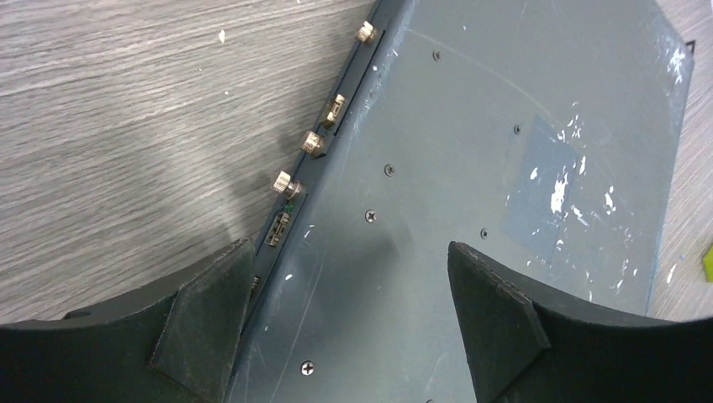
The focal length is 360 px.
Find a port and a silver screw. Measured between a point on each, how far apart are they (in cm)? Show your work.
Port: at (281, 222), depth ≈ 15.9 cm
Silver screw: at (308, 367), depth ≈ 14.9 cm
Gap in the image plane ≈ 6.1 cm
Depth gap = 15.9 - 14.9 = 1.0 cm
Distance = sqrt(gap in the image plane^2 + depth gap^2) = sqrt(6.1^2 + 1.0^2) = 6.2 cm
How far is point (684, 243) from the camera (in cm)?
40.8
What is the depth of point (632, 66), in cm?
28.7
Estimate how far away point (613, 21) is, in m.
0.277
